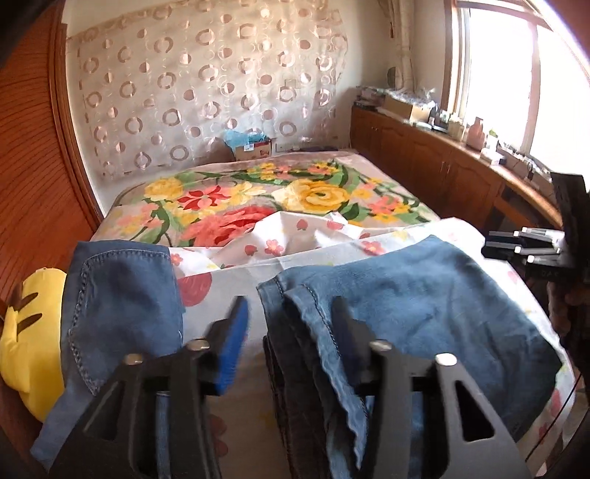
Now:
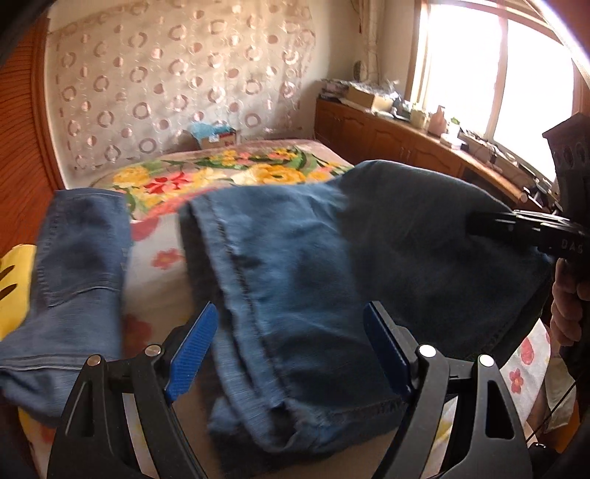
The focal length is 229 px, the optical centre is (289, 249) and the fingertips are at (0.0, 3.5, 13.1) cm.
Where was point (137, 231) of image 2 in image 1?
[187, 293]
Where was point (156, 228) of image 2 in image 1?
[208, 289]
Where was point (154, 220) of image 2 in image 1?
[205, 278]
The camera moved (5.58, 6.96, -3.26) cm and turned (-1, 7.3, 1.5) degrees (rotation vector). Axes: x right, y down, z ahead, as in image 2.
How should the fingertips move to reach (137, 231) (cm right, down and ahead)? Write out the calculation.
Same point in image 1: (187, 293)
Lens distortion: too large to triangulate
Estimated depth ≈ 24.6 cm
Right of the camera ≈ -19.5 cm
Down from the camera ≈ -2.2 cm
From the fingertips = (right, down, depth) - fingertips = (-19.5, -2.2, 24.6) - (0.0, 3.5, 13.1) = (-19.5, -5.7, 11.5) cm
Is that point where the fingertips would close? no
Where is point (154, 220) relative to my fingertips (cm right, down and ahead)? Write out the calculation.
Same point in image 1: (205, 278)
Lens distortion: too large to triangulate
Estimated depth ≈ 26.6 cm
Right of the camera ≈ -18.1 cm
Down from the camera ≈ -3.8 cm
From the fingertips = (right, down, depth) - fingertips = (-18.1, -3.8, 26.6) - (0.0, 3.5, 13.1) = (-18.1, -7.3, 13.5) cm
Is that point where the fingertips would close? no
